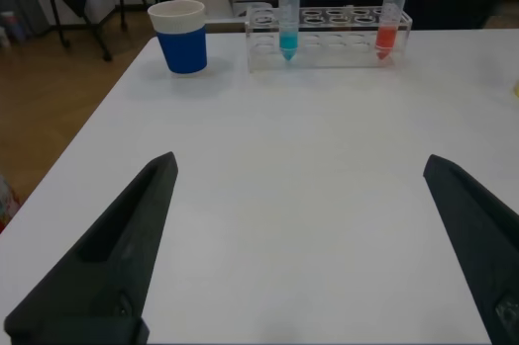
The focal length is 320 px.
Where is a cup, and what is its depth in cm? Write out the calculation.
Position in the image: (176, 16)
Endpoints: (158, 39), (205, 34)
Apparent size = √((205 − 158)² + (39 − 34)²) = 47 px
True size ≈ 6.4 cm
Distance = focal length × true size ÷ apparent size = 320 × 6.4 ÷ 47 = 43.6 cm
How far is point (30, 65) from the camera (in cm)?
222.1
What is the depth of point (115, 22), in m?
2.851
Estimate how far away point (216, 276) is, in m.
0.246
